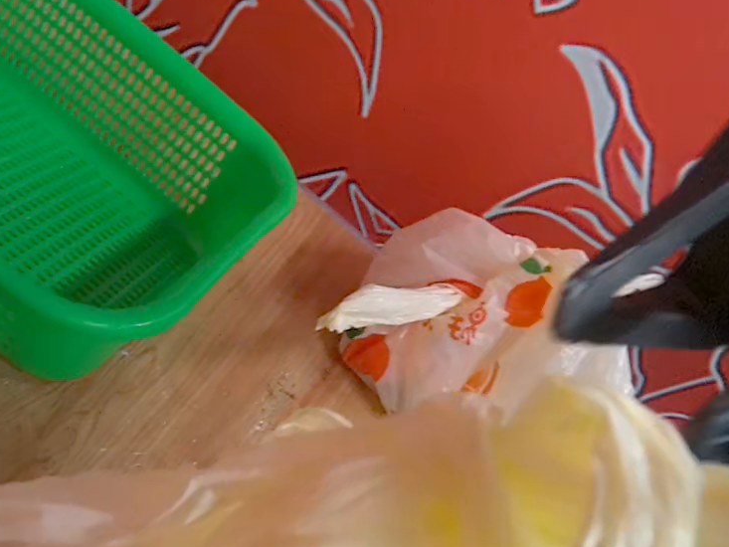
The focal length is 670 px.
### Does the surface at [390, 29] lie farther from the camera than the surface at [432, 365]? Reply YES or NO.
YES

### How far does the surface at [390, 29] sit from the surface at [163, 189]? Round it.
about 29 centimeters

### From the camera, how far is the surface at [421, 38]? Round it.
about 69 centimeters

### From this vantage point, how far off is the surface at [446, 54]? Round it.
about 69 centimeters

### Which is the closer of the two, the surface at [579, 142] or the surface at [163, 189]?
the surface at [163, 189]

